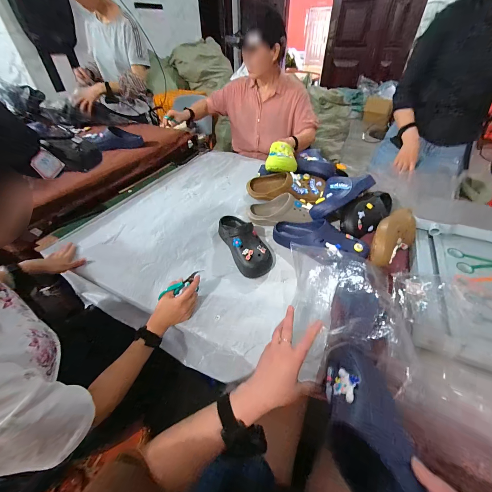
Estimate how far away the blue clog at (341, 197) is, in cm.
80.3
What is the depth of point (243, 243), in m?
0.70
